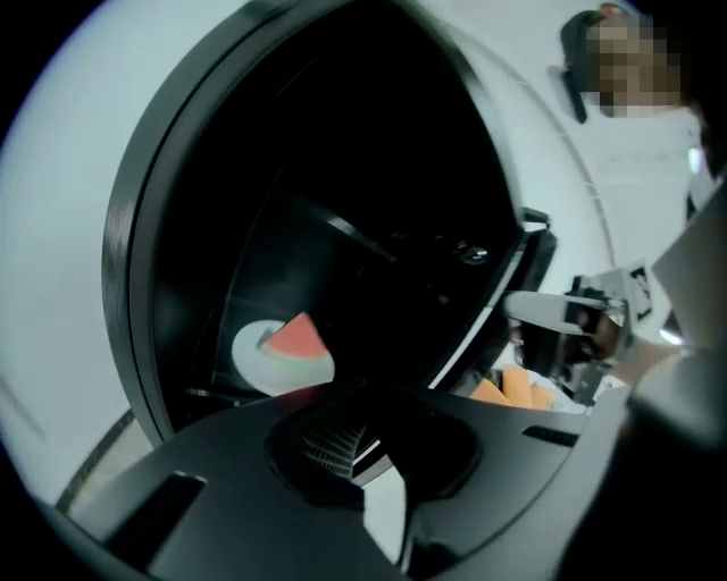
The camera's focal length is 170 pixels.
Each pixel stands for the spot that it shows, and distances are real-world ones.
The vector from the point at x=493, y=286 to the point at x=471, y=322 has a length of 6.6 centimeters.
The point at x=521, y=235 appears at a camera distance of 20.1 centimeters.
Seen from the camera, the point at x=450, y=301 lies at a depth of 27.1 centimeters.
Looking through the camera, the point at x=493, y=286 is about 22.9 centimeters away.
